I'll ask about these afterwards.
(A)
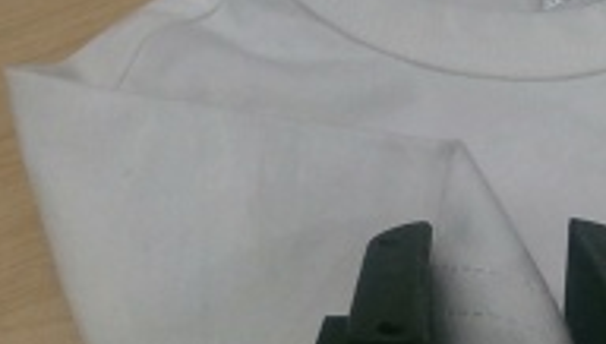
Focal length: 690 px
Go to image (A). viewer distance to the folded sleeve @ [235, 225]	12.5 centimeters
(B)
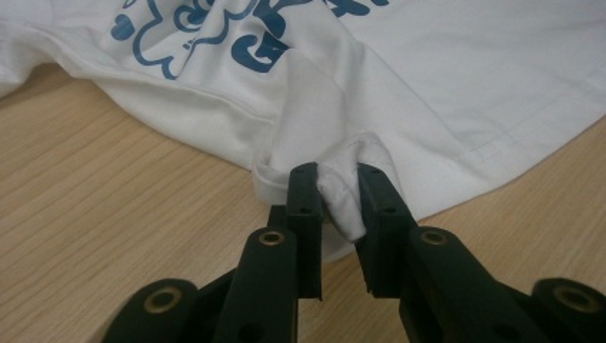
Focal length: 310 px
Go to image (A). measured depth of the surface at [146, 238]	12.7 centimeters
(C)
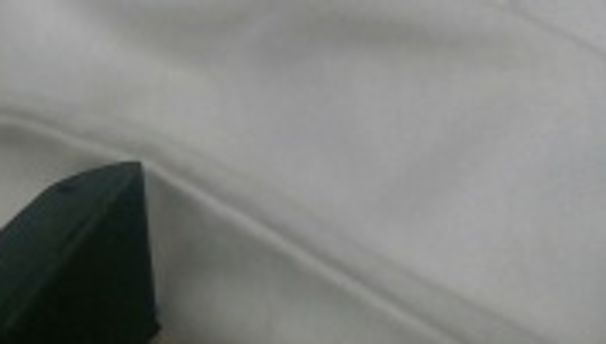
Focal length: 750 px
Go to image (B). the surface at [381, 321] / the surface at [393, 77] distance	12.1 centimeters
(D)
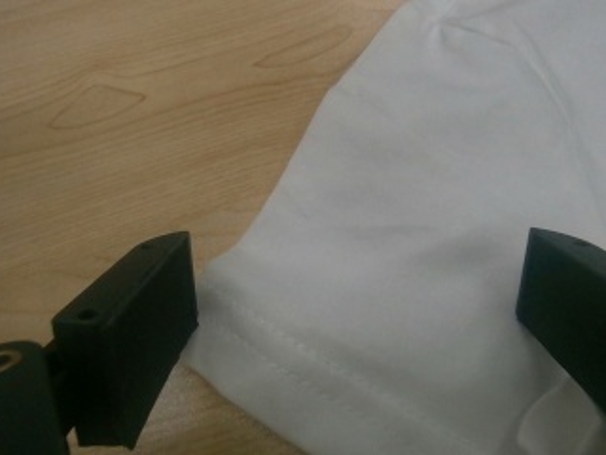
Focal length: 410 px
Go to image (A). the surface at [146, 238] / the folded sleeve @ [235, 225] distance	1.5 centimeters
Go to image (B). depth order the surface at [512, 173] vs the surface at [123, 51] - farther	the surface at [123, 51]
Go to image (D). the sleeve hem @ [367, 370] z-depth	9.9 centimeters
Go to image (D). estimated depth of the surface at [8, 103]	13.7 centimeters
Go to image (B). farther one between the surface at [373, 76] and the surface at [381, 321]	the surface at [373, 76]
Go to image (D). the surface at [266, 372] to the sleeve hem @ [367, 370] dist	2.5 centimeters
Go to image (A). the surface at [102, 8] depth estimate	17.6 centimeters
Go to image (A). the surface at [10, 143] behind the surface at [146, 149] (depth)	2.7 centimeters
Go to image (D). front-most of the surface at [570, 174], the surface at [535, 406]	the surface at [535, 406]
